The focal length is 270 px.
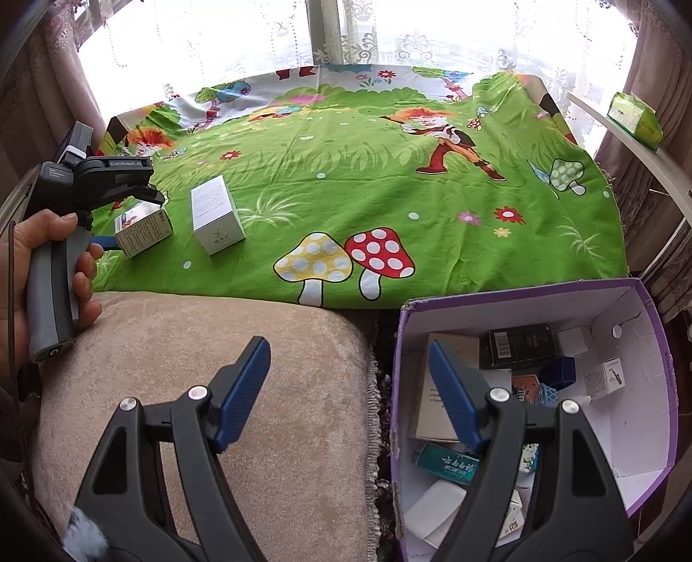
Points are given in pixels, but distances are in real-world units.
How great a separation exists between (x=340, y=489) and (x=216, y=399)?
7.7 centimetres

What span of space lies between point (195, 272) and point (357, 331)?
0.528 feet

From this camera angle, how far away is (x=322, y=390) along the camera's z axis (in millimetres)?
133

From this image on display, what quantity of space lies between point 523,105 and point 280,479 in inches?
20.65

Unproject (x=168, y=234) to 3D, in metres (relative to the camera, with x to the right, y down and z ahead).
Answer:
(-0.214, -0.040, 0.258)

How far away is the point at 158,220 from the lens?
24.0 centimetres

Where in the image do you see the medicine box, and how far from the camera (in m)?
[143, 229], 0.230 m

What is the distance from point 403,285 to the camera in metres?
0.20

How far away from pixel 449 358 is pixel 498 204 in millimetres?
227

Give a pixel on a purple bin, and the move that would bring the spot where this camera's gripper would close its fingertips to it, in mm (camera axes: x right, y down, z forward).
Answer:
(519,294), offset (134, -16, 51)

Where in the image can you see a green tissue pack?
(636, 115)

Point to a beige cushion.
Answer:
(213, 366)

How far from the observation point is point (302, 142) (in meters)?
0.36

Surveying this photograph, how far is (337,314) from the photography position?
0.658 feet

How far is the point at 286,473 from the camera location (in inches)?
3.46

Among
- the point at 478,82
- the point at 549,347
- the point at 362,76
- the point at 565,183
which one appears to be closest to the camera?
the point at 549,347

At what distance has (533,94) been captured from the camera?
11.41 inches

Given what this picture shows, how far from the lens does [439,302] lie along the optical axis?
0.18m

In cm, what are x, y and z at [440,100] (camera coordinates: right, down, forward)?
(18.9, -35.3, 45.6)

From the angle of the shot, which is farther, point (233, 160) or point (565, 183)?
point (233, 160)

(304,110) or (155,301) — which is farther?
(304,110)
